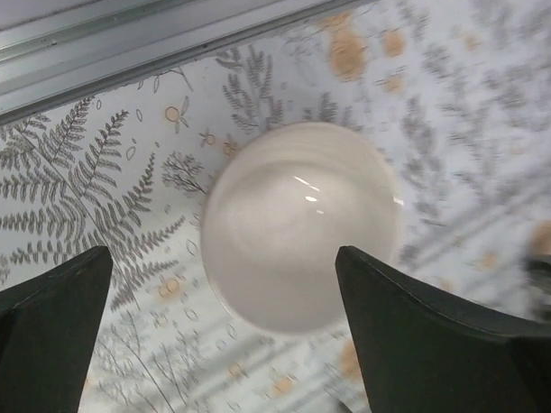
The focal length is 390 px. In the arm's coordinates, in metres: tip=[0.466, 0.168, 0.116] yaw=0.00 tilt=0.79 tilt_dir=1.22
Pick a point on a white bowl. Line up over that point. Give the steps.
White bowl: at (305, 200)
Going straight down, the gripper lands at: (176, 210)
Gap right in the picture: about 0.088 m
Gap up in the picture: about 0.002 m
Picture right, in the arm's axes = (cos(yaw), sin(yaw)) = (cos(0.00), sin(0.00)) = (1.000, 0.000)
Picture up, in the arm's axes = (-sin(yaw), cos(yaw)) = (0.000, 1.000)
Move = gap right * picture right + gap up * picture up = 0.088 * (1.000, 0.000) + 0.002 * (0.000, 1.000) = (0.088, 0.002) m
Target = tip + move = (0.466, 0.168) + (0.088, 0.002) = (0.554, 0.170) m
Length of the move = sqrt(0.088^2 + 0.002^2) = 0.088 m
Lined up before moving (within 0.02 m)? 0.088 >= 0.02, so no
